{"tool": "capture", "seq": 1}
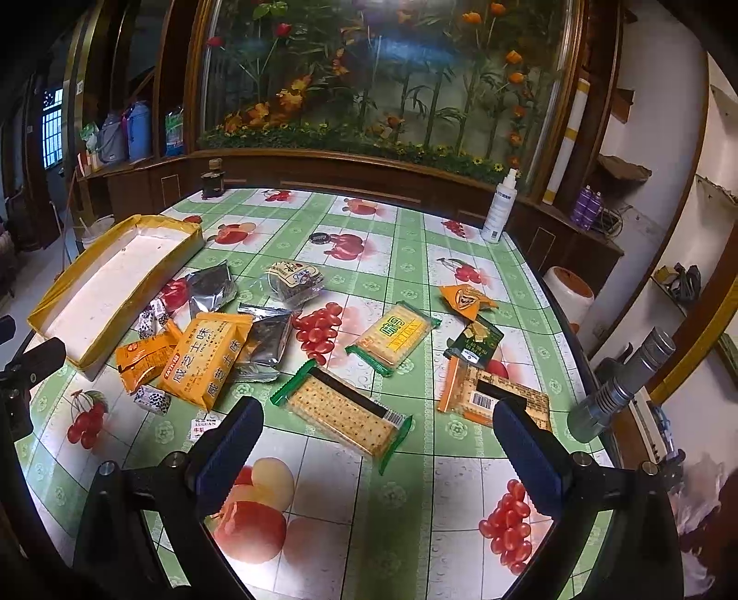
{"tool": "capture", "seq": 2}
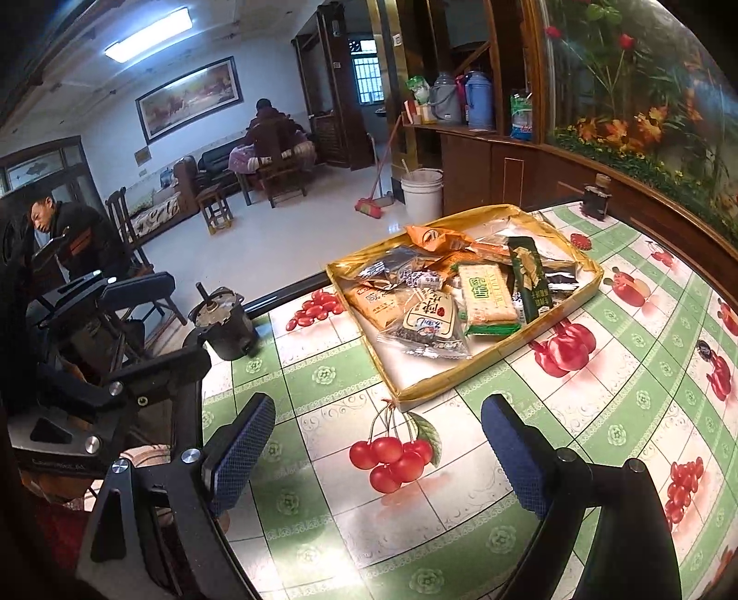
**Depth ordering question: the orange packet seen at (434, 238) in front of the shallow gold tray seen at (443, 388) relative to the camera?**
no

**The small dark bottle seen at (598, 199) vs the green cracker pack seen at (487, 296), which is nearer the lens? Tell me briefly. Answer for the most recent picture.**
Should be the green cracker pack.

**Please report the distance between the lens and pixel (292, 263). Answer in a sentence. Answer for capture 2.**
Pixel (292, 263) sits about 189.1 cm away.

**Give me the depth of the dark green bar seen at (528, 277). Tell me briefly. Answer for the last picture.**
About 24.4 cm from the camera.

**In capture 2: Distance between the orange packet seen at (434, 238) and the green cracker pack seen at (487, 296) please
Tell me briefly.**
Estimated: 10.7 cm.

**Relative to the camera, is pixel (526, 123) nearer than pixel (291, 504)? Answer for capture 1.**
no

